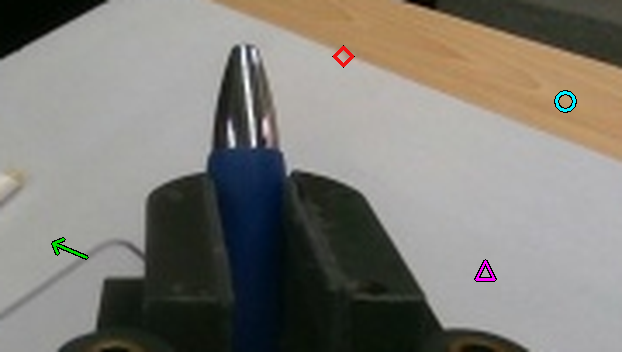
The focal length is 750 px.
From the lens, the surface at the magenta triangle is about 33.3 centimeters away.
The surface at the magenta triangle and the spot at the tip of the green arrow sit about 20.3 centimeters from each other.
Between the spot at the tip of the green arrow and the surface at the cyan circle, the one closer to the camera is the spot at the tip of the green arrow.
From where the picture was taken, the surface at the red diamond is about 46.6 centimeters away.
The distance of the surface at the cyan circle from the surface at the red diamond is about 12.5 centimeters.
